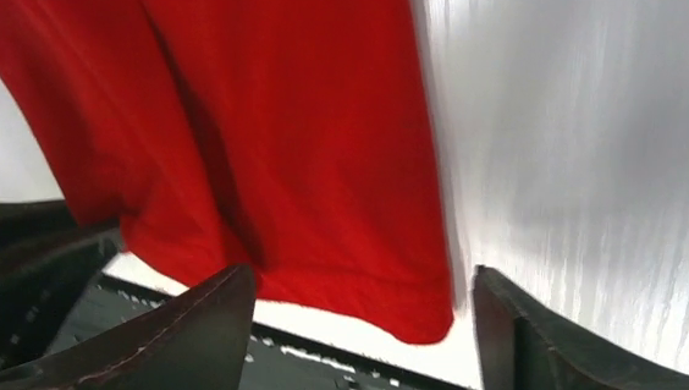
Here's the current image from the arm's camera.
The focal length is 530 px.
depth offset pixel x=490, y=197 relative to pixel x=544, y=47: 3.0 cm
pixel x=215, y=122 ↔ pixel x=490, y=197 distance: 9.6 cm
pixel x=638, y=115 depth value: 11.6 cm
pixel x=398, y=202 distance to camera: 16.4 cm
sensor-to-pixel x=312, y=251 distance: 19.5 cm
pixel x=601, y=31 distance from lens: 11.1 cm
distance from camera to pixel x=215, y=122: 18.3 cm
